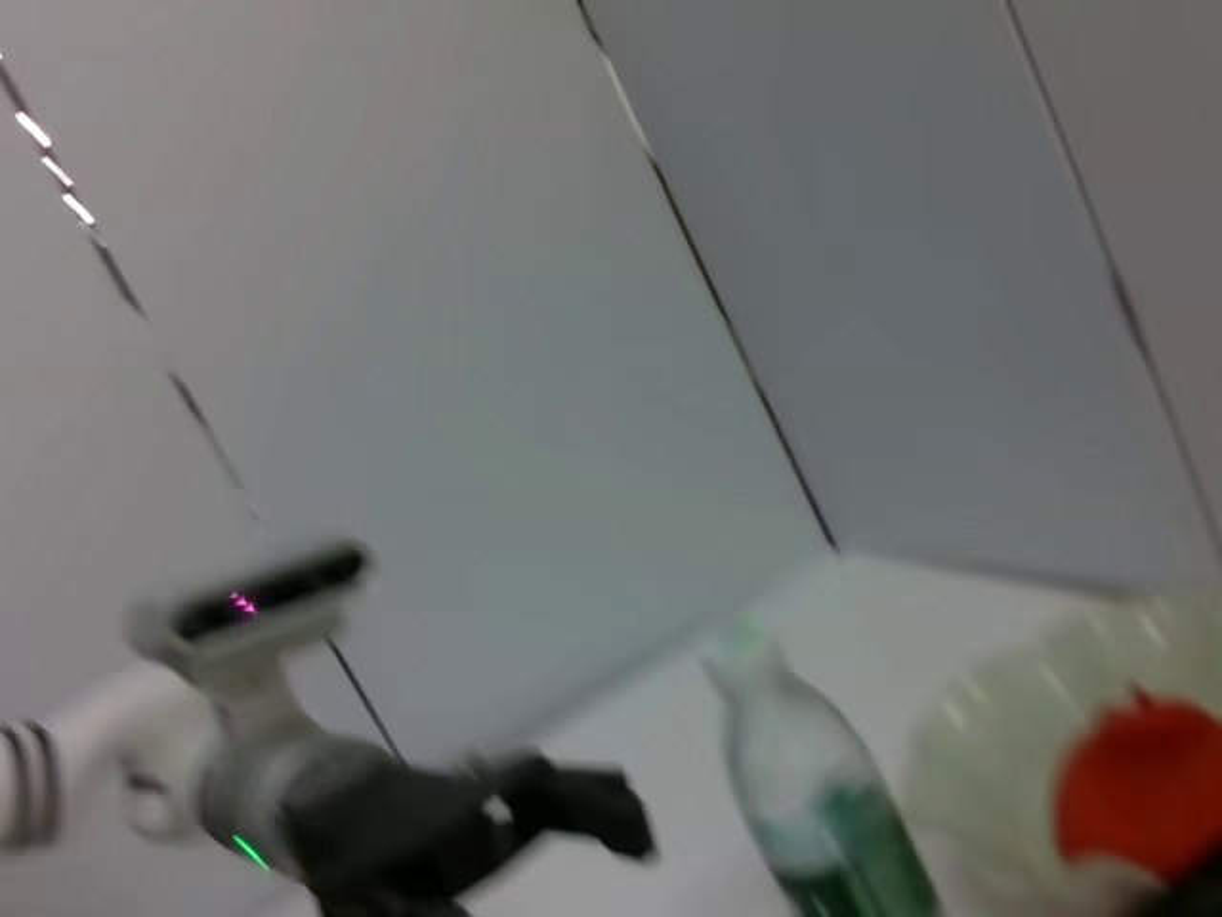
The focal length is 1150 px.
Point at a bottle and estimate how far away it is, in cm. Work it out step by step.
Location: (808, 784)
Opposite edges: (745, 815), (869, 755)
Size in pixels = √((869 - 745)² + (815 - 755)²) = 138 px
True size ≈ 5.7 cm
Distance from the camera = focal length · true size / size in pixels = 1150 · 5.7 / 138 = 47.5 cm
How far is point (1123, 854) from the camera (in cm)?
43.0
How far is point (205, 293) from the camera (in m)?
0.85
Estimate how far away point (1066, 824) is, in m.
0.46
